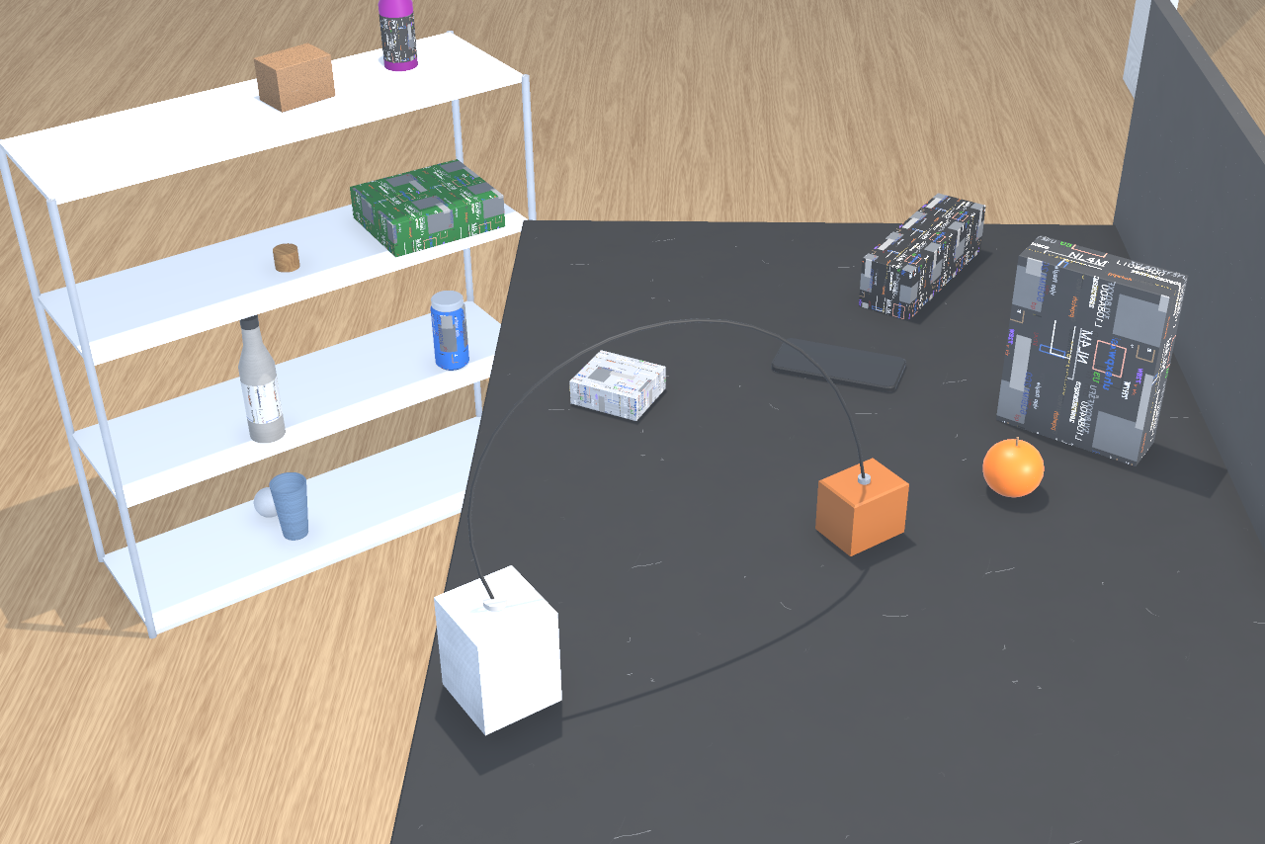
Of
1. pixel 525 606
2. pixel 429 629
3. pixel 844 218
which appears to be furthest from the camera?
pixel 844 218

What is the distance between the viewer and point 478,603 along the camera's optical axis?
1.383 metres

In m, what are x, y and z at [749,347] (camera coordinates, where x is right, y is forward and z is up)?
(0.141, 1.933, 0.090)

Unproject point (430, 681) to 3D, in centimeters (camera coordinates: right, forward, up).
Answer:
(-18.3, 145.6, -23.5)

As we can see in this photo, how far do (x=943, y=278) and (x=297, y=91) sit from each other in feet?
3.627

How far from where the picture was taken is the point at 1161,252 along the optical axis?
1967 mm

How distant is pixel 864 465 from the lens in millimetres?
1617

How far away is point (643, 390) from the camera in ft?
5.905

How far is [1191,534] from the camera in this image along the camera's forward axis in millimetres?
1622

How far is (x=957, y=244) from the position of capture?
2043 mm

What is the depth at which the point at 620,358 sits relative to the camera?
6.090ft

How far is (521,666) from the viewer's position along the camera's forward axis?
1.380 m

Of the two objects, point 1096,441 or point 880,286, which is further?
point 880,286

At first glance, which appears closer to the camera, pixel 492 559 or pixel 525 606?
pixel 525 606

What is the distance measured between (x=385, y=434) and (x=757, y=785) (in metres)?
2.012

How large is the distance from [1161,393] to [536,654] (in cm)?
76.1

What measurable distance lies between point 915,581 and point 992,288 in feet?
2.002

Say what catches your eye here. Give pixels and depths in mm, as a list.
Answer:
- box (618,384): 1809 mm
